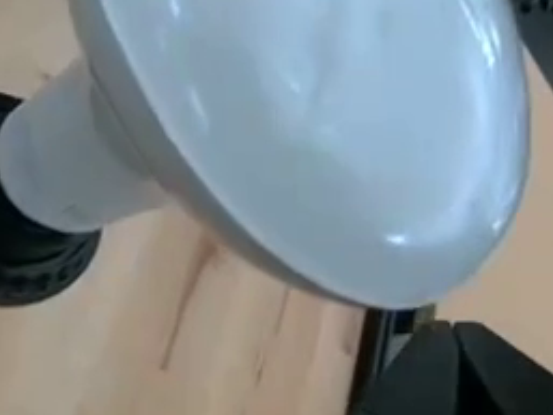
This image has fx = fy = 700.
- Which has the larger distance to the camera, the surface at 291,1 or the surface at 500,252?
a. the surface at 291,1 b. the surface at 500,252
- b.
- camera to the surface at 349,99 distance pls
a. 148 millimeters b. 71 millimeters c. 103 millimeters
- c.
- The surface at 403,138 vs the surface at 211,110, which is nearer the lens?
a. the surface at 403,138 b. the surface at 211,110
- b.
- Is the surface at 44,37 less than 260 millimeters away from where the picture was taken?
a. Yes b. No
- b.
